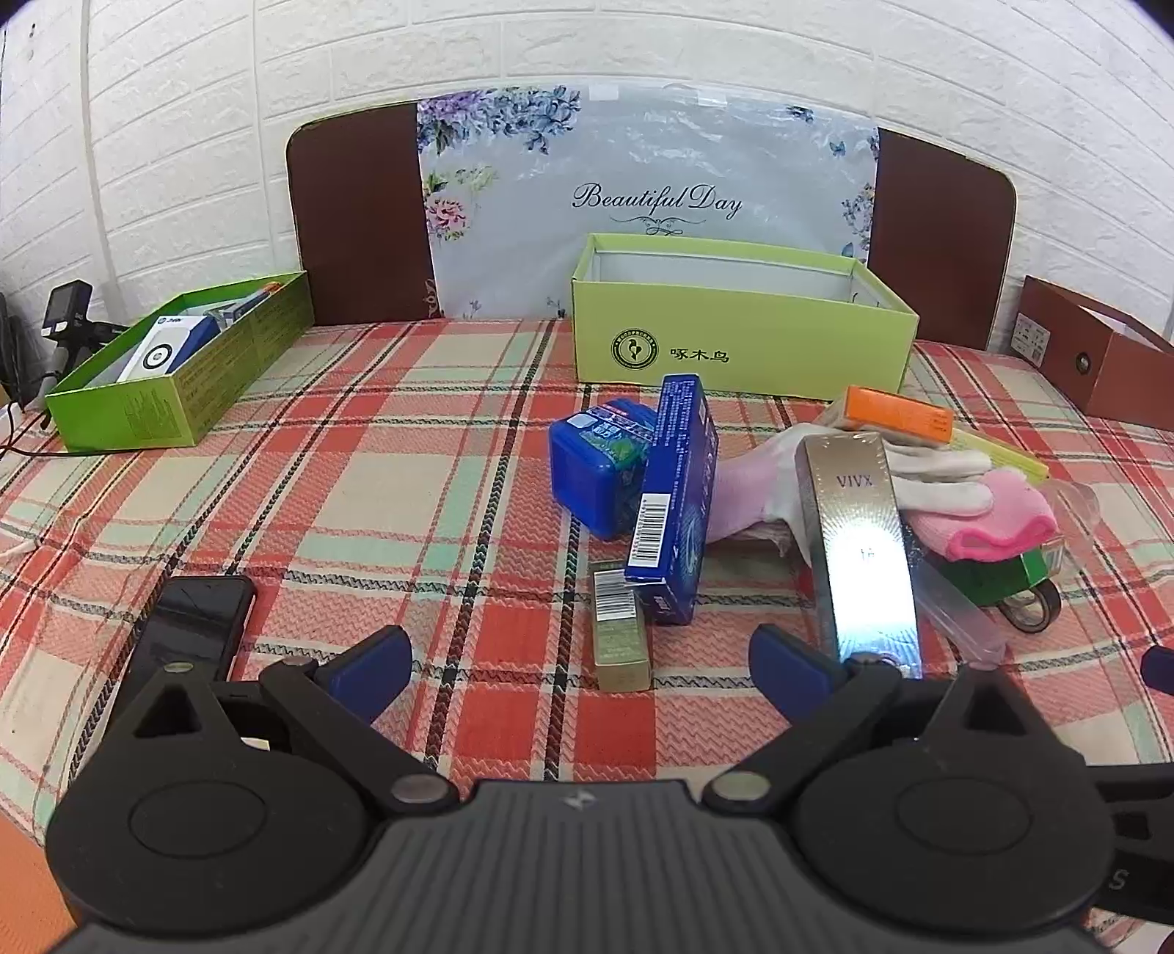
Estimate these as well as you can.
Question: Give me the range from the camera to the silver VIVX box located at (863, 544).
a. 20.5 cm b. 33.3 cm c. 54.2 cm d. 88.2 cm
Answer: a

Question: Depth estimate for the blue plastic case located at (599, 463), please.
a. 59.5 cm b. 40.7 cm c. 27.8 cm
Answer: c

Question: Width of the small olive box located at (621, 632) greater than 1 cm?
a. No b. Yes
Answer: b

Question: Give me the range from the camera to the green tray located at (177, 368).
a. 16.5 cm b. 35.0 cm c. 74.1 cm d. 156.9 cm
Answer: b

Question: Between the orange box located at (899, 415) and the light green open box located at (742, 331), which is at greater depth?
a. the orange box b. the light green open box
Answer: b

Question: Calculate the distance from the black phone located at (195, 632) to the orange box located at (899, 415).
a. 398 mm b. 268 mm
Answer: a

